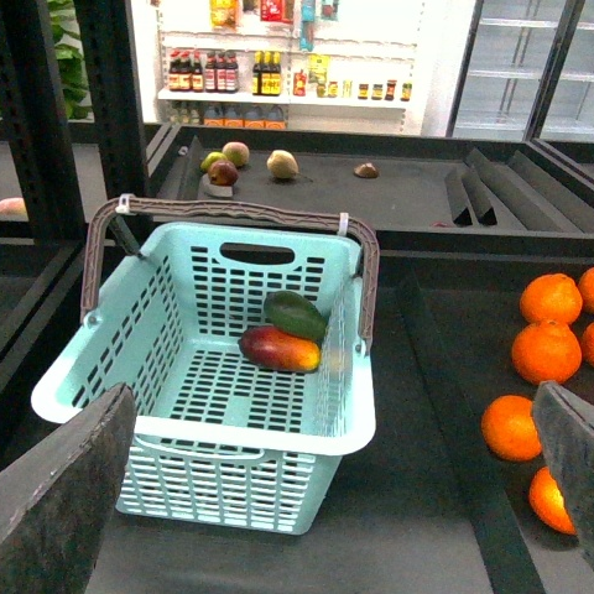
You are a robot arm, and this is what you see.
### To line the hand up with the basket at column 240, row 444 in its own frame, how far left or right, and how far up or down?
Left: 0.042 m and down: 0.217 m.

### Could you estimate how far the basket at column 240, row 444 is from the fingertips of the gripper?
0.296 m.

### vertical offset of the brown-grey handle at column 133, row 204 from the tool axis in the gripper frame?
Down: 0.090 m.

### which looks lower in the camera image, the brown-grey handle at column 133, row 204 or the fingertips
The fingertips.

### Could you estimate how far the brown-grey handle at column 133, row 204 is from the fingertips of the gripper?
0.427 m.

